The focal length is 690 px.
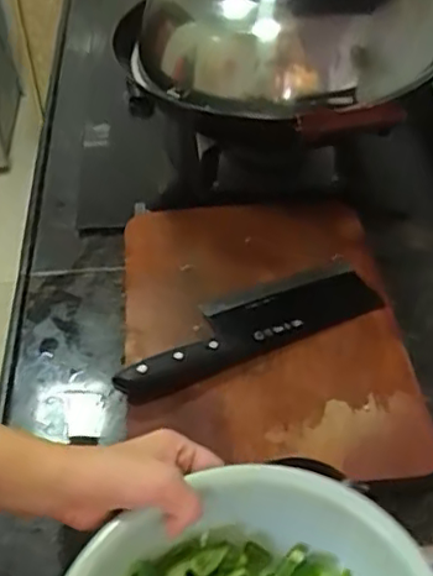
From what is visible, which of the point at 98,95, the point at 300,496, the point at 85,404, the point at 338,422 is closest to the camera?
the point at 300,496

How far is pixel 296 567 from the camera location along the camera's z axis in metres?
0.484

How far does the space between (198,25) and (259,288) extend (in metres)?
0.318

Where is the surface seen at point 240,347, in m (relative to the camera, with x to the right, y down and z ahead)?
(0.023, 0.058, 0.667)

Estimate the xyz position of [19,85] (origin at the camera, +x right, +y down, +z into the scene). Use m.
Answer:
(-0.640, -0.656, 2.368)

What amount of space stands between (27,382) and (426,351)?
40.9 cm

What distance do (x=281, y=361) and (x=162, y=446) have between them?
0.772 ft

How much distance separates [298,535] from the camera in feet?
1.579

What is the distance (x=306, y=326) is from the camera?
687 mm

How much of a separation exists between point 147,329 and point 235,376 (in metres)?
0.112

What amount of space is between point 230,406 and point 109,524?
22.0 cm

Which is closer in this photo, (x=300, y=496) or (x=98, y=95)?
(x=300, y=496)

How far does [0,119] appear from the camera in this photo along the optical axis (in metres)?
2.226

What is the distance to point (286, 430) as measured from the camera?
604mm

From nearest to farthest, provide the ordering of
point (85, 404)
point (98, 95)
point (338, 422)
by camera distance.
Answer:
point (338, 422)
point (85, 404)
point (98, 95)

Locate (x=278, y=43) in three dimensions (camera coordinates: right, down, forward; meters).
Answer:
(0.070, -0.268, 0.783)

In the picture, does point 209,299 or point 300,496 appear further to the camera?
point 209,299

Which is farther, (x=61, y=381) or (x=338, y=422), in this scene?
(x=61, y=381)

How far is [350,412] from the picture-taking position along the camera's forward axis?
2.045 feet

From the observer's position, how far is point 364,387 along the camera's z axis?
25.09 inches

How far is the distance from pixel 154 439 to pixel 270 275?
0.334m

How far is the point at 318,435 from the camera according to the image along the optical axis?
0.615m

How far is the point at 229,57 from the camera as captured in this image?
2.683 ft
